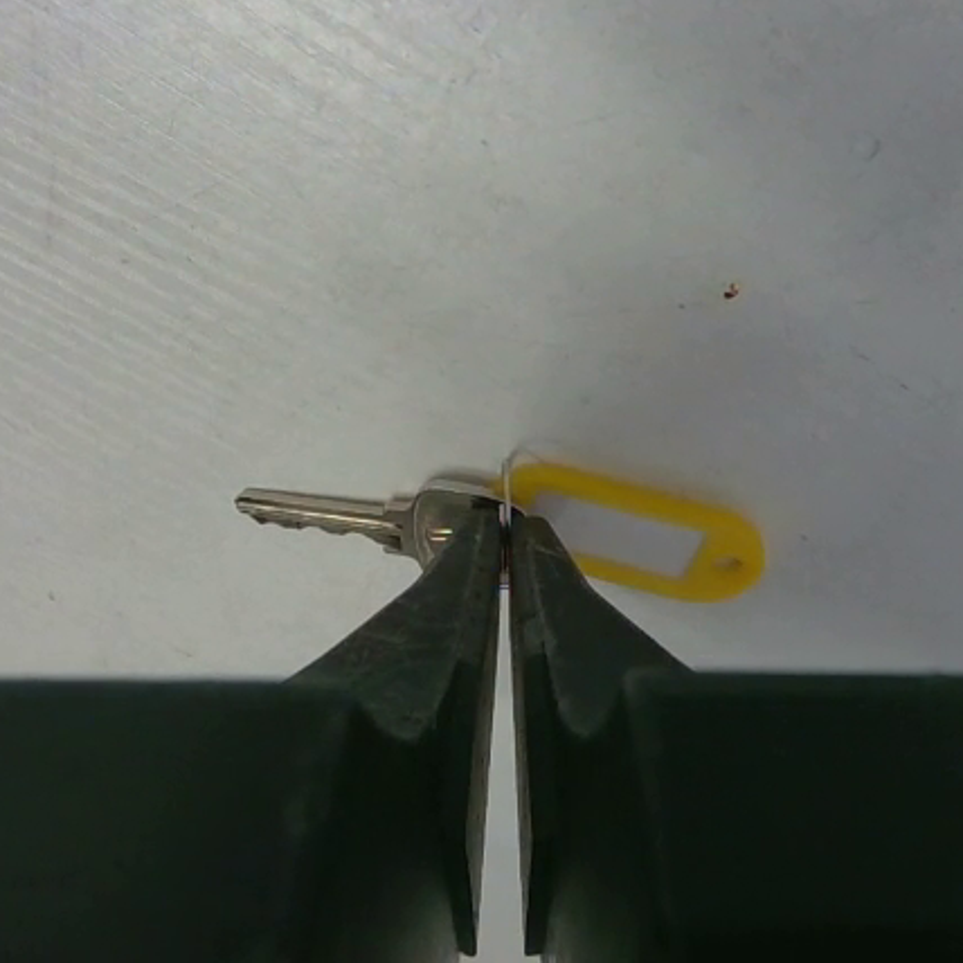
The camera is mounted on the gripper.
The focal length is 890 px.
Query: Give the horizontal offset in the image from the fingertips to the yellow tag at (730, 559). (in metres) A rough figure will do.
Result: Right 0.04 metres.
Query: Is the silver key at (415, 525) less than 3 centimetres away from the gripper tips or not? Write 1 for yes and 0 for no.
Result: 1
